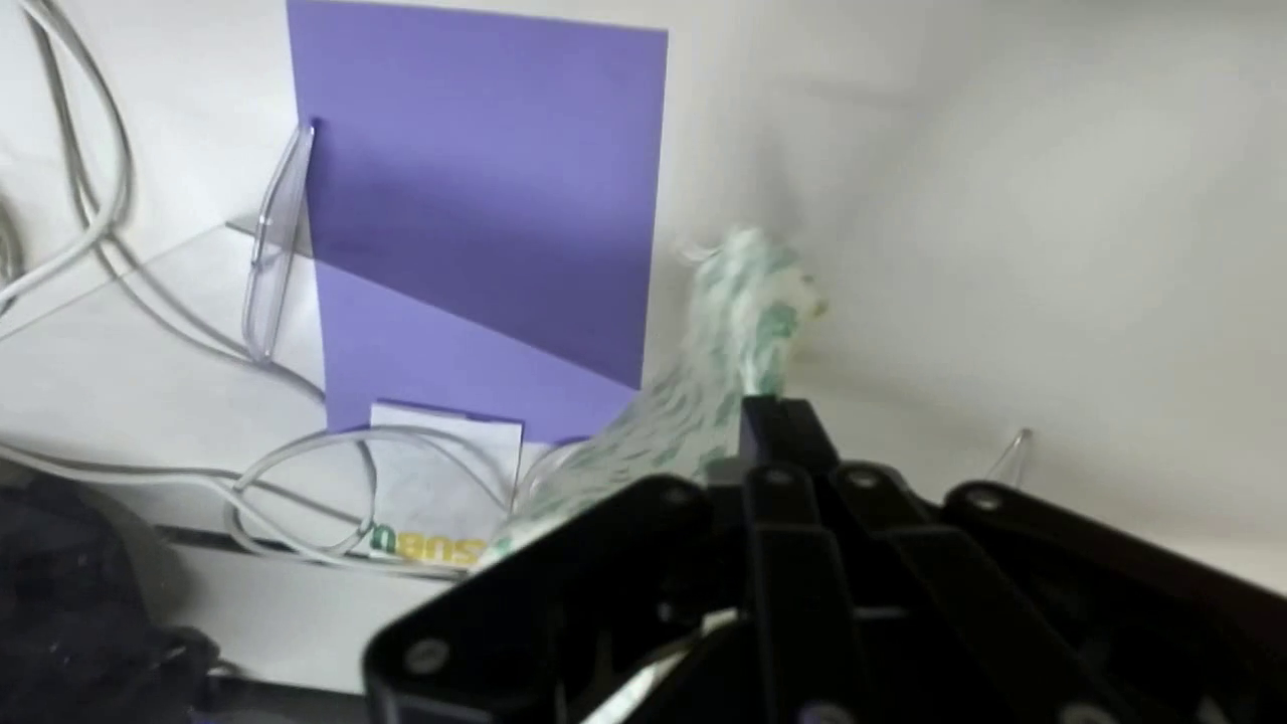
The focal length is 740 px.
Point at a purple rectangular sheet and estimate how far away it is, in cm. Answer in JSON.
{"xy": [485, 112], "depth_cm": 52.4}
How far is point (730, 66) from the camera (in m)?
0.509
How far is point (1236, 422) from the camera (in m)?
0.612
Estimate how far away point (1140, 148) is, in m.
0.526
